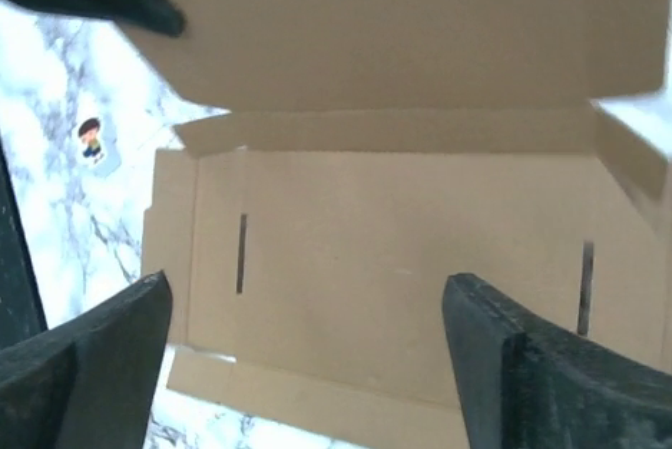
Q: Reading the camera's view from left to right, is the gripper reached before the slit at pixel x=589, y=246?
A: Yes.
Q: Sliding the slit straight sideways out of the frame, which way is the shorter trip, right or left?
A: Right.
